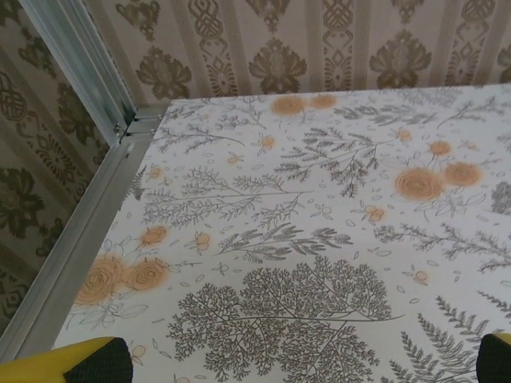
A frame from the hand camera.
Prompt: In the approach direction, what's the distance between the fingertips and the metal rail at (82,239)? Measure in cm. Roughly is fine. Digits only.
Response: 22

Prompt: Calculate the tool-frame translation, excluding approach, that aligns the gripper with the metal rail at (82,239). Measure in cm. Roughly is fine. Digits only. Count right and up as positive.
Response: [-20, -9]

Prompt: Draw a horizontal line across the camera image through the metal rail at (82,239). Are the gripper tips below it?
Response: yes

